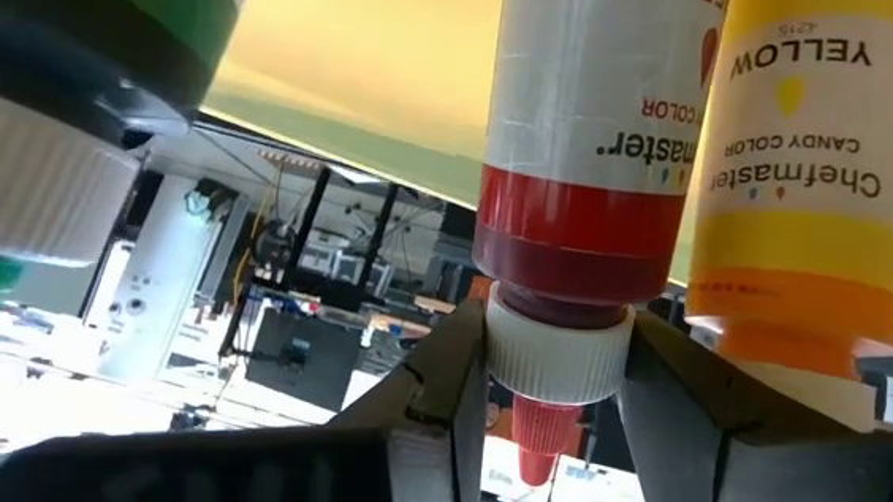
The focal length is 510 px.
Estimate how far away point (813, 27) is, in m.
0.084
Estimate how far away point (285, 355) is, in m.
2.817
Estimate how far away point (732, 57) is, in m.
0.094
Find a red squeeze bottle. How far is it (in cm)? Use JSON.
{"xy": [613, 10], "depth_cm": 6.9}
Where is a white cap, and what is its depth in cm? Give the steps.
Pixel: (558, 365)
Edges: (489, 336), (625, 361)
Apparent span = sqrt((625 - 489)^2 + (361 - 336)^2) = 138 px
Physical span: about 2.4 cm
Depth = focal length * physical span / apparent span = 510 * 2.4 / 138 = 8.9 cm
